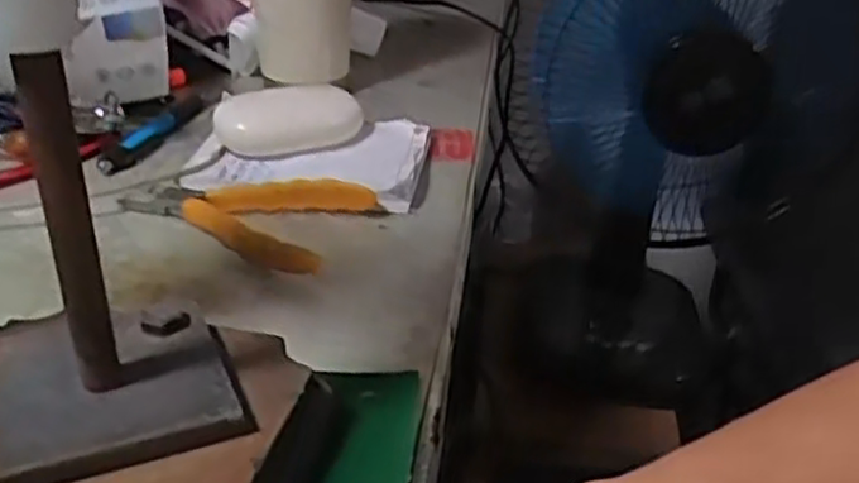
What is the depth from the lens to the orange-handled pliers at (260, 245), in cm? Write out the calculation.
Edge pixels: (120, 206), (382, 207)
Physical span across the line of sight ≈ 15.2 cm
Span in pixels = √((382 − 120)² + (207 − 206)²) = 262 px
Focal length ≈ 890 px
Distance = focal length × physical span / span in pixels = 890 × 15.2 / 262 = 51.6 cm
